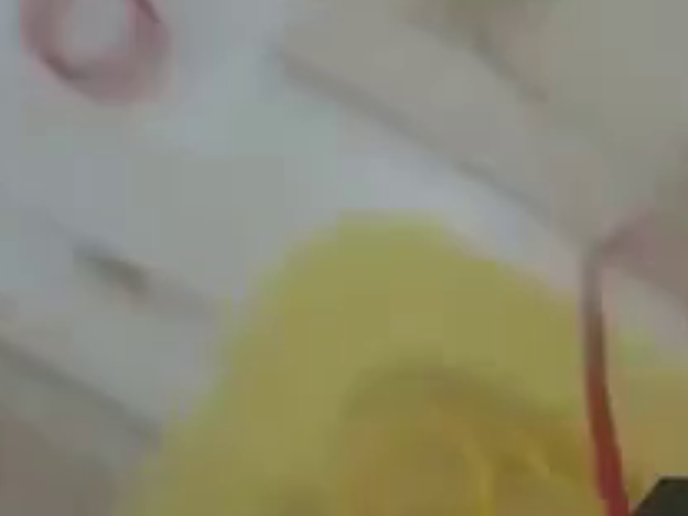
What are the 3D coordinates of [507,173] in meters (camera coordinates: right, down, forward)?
(0.036, -0.018, 0.235)

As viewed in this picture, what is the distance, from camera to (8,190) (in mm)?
244

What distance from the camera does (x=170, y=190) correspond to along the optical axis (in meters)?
0.24

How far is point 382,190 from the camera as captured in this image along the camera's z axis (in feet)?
0.78

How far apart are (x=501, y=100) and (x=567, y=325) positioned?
52 mm

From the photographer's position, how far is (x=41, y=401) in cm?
23.3

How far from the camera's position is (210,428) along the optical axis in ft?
0.75

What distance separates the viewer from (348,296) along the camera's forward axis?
0.762 ft

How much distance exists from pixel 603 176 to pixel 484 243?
0.03m

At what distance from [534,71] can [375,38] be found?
0.04m

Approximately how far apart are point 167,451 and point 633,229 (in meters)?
0.11

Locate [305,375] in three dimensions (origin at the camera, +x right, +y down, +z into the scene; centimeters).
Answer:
(-0.7, 2.4, 22.9)

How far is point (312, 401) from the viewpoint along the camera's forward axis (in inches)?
8.96

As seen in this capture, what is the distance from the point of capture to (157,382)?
0.23 metres

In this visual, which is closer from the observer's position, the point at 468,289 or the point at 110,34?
the point at 468,289
